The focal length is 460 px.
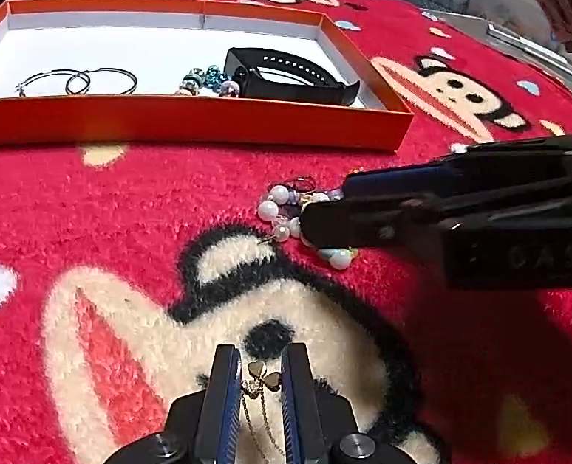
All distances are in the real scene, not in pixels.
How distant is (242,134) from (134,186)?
0.07 m

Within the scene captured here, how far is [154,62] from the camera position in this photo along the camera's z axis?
0.32 metres

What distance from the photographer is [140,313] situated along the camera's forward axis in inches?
6.61

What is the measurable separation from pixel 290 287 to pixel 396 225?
0.199 feet

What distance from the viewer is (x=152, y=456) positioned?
0.224 ft

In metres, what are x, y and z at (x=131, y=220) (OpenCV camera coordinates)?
(-0.071, -0.005, 0.203)

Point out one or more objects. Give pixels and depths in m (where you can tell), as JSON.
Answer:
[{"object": "thin gold chain necklace", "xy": [264, 377]}, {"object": "orange tray", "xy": [160, 127], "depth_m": 0.243}]

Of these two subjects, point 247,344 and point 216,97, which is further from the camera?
point 216,97

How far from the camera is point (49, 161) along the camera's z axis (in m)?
0.22

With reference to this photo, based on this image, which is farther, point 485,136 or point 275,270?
point 485,136

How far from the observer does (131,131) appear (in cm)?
23.9

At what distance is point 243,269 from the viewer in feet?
0.64

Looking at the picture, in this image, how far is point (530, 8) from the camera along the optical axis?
5.565 ft

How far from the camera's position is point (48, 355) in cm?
14.5

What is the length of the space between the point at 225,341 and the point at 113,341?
0.04m

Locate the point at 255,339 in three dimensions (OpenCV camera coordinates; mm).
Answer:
(-12, 41, 171)

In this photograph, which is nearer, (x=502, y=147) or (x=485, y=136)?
(x=502, y=147)
